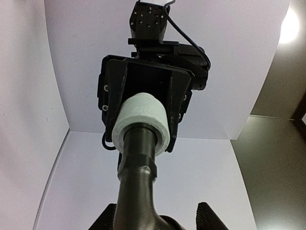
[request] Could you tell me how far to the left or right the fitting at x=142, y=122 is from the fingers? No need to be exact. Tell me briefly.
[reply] Looks like 1 centimetre left.
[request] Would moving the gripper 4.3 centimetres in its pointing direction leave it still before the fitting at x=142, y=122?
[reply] no
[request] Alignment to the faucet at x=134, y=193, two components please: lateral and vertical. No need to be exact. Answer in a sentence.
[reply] 1 centimetre left and 3 centimetres up should do it.
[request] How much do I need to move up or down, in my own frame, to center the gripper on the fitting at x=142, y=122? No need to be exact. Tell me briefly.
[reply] Looks like 4 centimetres up.
